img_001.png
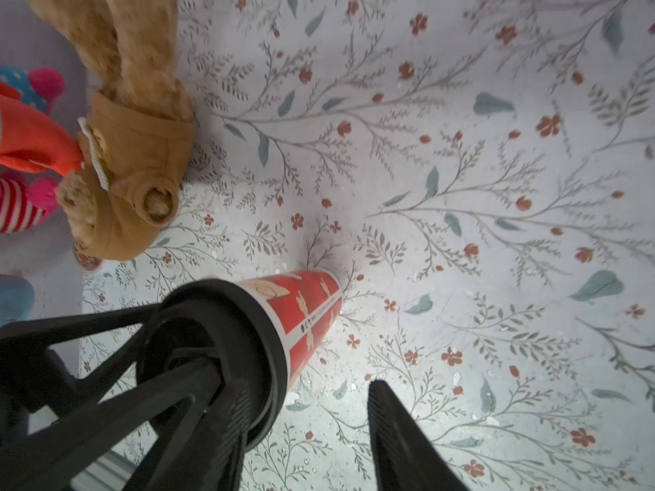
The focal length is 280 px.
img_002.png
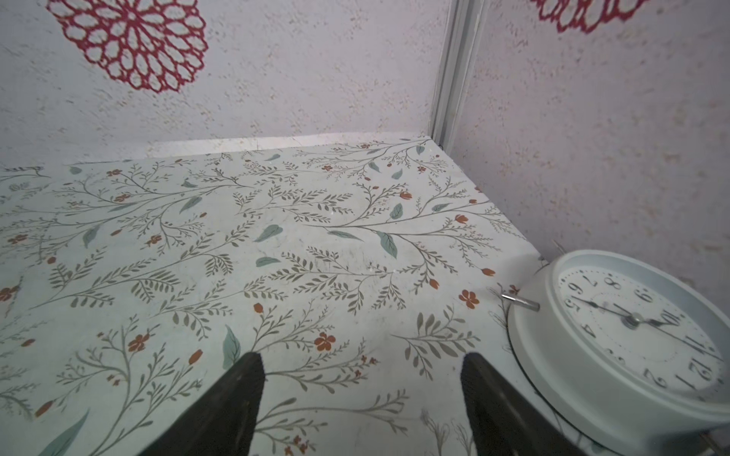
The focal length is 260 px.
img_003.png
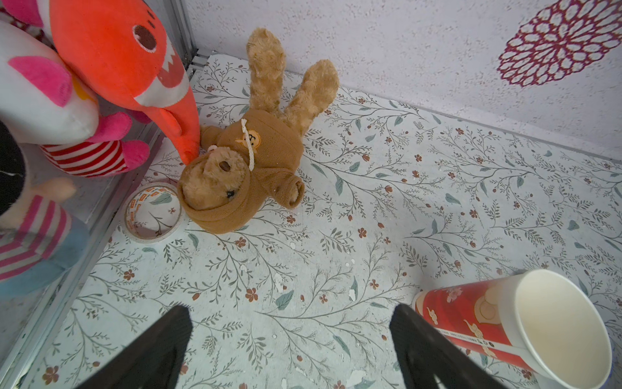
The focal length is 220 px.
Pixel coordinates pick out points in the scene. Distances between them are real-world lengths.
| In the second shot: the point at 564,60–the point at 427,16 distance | 229mm |
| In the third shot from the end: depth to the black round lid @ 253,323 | 134mm |
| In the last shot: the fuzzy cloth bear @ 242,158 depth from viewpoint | 293mm |
